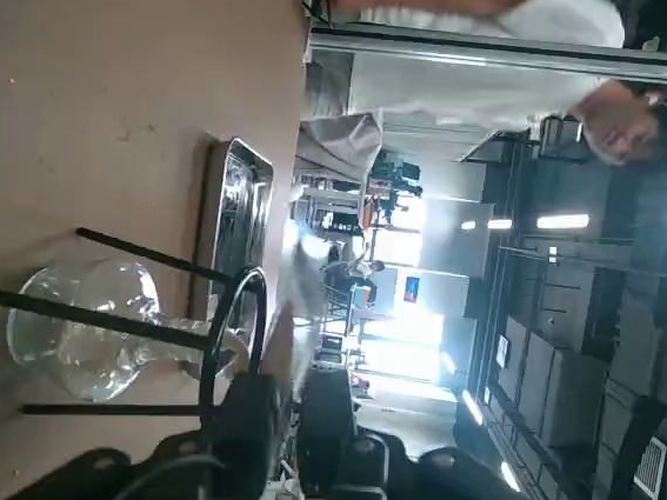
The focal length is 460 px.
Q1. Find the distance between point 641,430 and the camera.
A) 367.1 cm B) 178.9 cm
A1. A

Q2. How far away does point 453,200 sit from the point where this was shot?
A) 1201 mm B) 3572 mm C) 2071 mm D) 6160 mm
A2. D

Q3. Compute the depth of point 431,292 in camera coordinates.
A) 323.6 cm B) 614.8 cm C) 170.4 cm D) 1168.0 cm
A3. B

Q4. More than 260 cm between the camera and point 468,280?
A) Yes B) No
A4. A

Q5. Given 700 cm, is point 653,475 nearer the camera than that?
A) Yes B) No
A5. A

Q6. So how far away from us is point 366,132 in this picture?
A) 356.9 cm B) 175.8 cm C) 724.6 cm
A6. B

